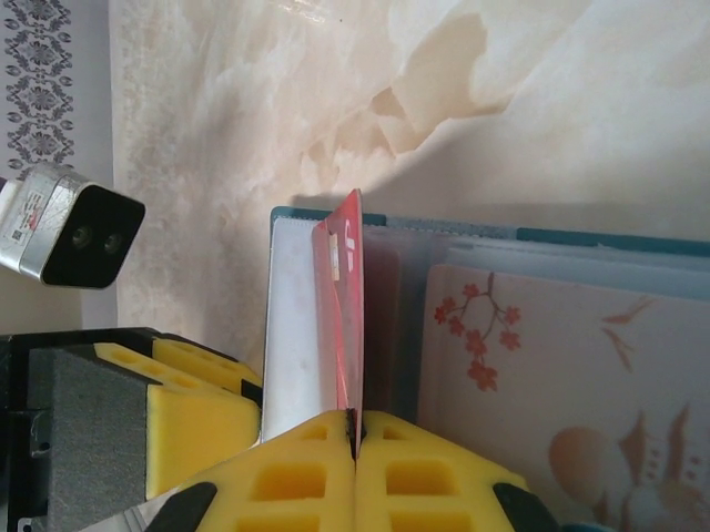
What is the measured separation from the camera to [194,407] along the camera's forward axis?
140 millimetres

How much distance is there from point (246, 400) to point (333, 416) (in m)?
0.08

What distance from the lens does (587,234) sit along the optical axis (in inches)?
3.10

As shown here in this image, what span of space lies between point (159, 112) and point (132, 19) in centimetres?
14.9

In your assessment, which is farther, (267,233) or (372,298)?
(267,233)

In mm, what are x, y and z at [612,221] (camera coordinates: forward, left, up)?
(76, -45, 9)

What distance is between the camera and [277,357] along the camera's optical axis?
5.58 inches

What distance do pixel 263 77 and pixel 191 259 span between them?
13.4cm

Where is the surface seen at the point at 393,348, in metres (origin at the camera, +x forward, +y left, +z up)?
(0.102, -0.009, -0.018)

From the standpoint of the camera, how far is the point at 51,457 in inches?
5.40

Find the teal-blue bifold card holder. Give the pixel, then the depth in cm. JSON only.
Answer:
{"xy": [621, 241], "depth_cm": 7.4}

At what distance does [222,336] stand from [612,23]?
0.690ft

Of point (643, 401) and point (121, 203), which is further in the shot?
point (121, 203)

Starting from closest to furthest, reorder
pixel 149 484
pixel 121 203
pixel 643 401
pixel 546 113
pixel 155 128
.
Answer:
1. pixel 643 401
2. pixel 546 113
3. pixel 149 484
4. pixel 121 203
5. pixel 155 128

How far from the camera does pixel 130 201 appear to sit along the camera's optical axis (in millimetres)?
185

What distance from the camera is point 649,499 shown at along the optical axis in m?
0.06

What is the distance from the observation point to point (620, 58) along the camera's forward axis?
74mm

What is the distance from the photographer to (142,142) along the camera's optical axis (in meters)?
0.39
